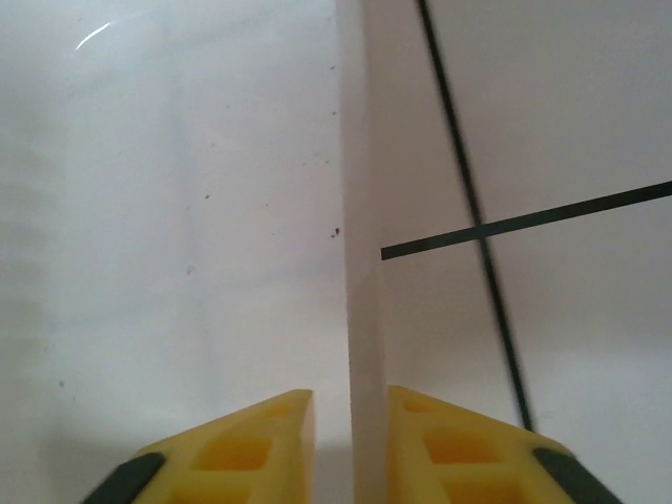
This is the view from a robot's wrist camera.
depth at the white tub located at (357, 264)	13.9 centimeters
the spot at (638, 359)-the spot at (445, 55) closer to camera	the spot at (638, 359)
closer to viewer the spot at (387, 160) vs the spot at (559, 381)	the spot at (559, 381)
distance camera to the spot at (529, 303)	12.3 centimeters
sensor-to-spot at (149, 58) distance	17.3 centimeters
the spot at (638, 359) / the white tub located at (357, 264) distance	8.5 centimeters
